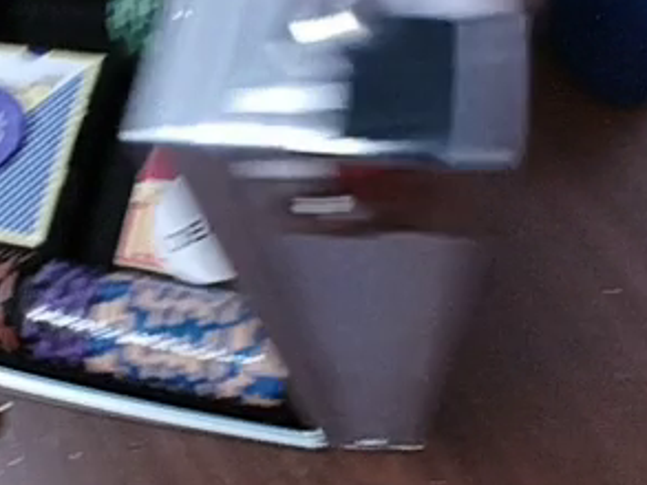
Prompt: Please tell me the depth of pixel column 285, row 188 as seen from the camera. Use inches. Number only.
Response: 2.8

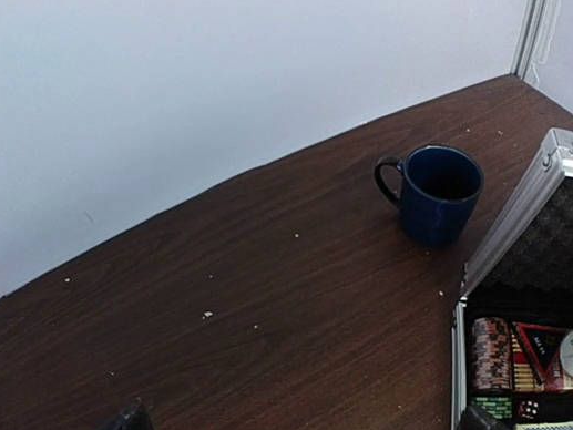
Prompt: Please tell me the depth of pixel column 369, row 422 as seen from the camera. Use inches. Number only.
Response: 11.6

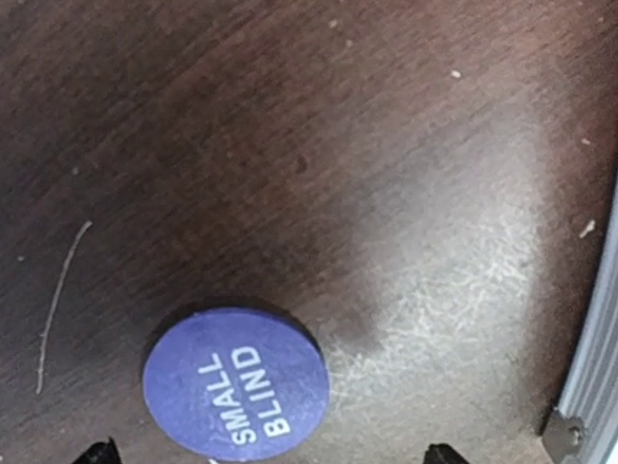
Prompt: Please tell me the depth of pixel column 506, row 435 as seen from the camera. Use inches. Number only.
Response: 5.3

